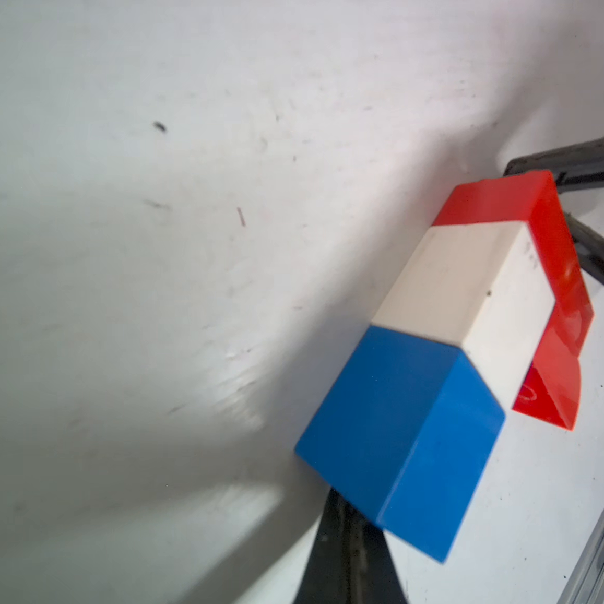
Find the distance between the blue brick and the camera.
(A) 0.62 meters (B) 0.31 meters (C) 0.16 meters (D) 0.08 meters
(D)
I'm curious how wide the blue brick is.
(A) 0.07 meters (B) 0.04 meters
(B)
